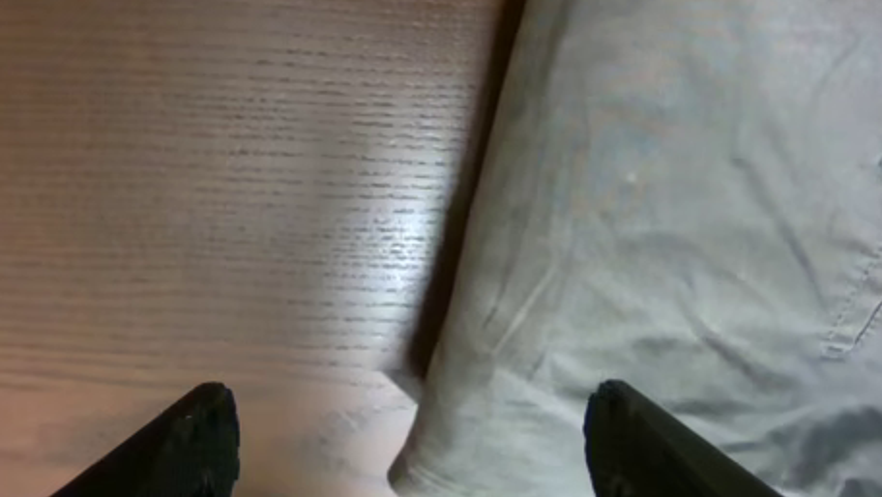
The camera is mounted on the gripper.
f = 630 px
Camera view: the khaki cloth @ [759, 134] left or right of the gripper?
Right.
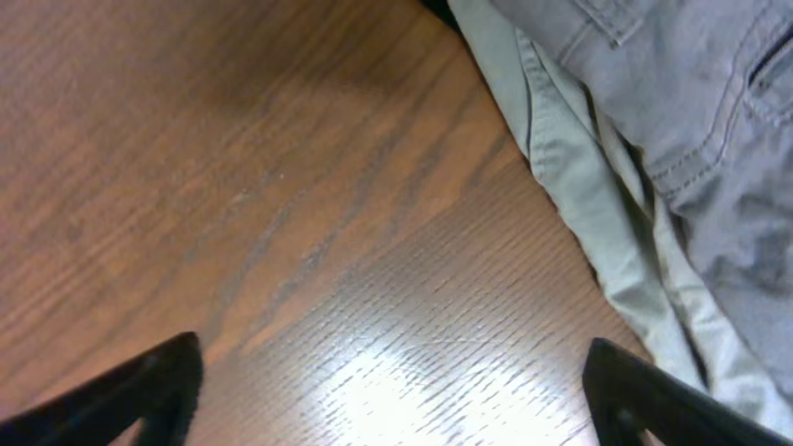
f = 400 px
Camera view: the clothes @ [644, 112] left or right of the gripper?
Right.
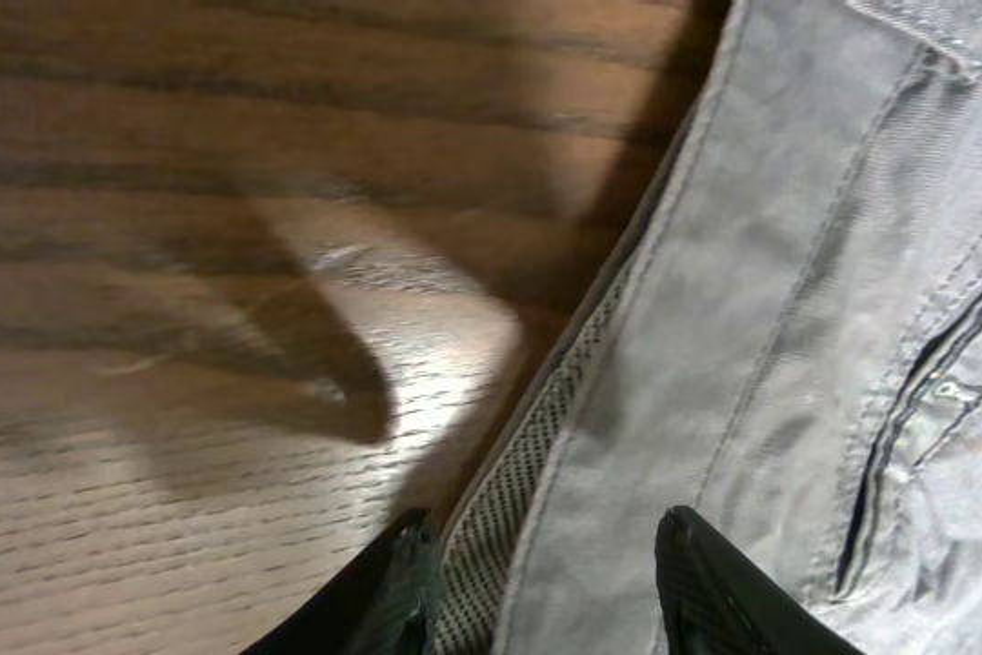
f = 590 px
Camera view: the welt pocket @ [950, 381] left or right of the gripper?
Right.
